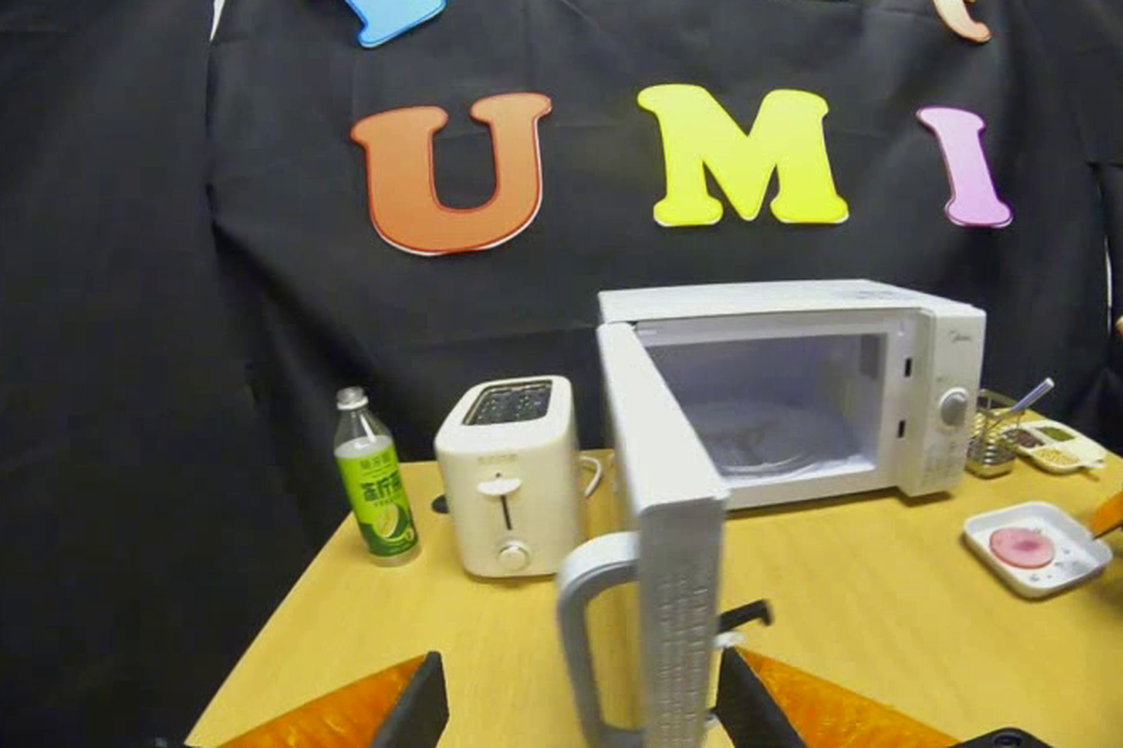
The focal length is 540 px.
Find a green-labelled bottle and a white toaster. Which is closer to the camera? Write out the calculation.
Green-labelled bottle: pixel (385, 519), depth ≈ 49.9 cm
White toaster: pixel (505, 443), depth ≈ 43.6 cm
Depths: 43.6 < 49.9
Closer to the camera: white toaster
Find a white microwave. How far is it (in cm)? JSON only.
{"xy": [791, 384], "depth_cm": 64.4}
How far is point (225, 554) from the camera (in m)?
0.674
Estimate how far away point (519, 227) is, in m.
0.732
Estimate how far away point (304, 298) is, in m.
0.705
